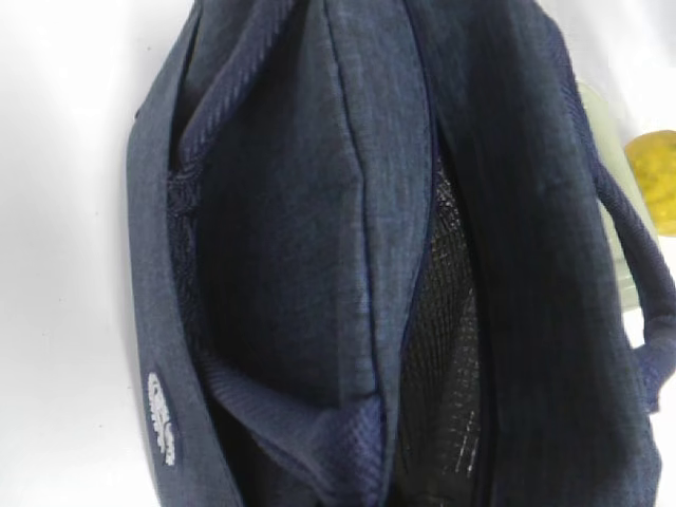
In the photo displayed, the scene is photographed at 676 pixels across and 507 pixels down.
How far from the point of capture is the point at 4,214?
0.774 ft

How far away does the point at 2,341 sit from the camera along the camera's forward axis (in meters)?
0.233

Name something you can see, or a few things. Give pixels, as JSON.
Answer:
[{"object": "bag strap", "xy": [338, 439]}]

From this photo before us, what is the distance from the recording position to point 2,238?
0.772ft
